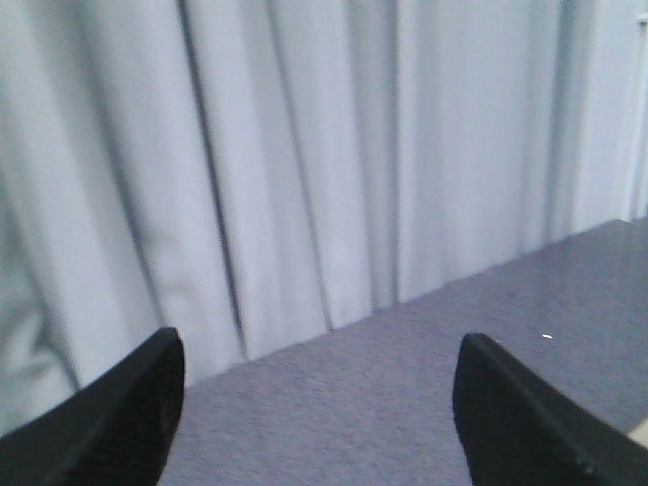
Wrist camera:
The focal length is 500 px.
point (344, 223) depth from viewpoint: 63 centimeters
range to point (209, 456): 49 centimeters
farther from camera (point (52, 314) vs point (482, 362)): point (52, 314)
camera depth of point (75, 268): 48 centimeters
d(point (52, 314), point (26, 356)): 5 centimeters
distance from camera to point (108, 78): 48 centimeters
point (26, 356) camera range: 50 centimeters
